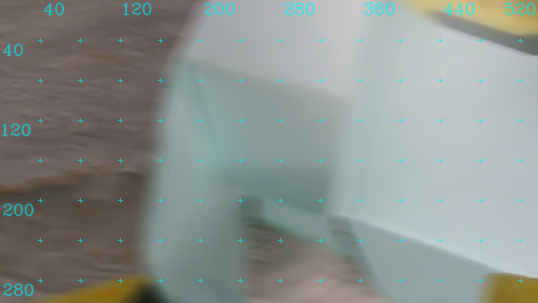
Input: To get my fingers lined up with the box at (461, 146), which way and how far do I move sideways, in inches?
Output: right: 3
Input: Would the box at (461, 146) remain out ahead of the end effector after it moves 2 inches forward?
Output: yes
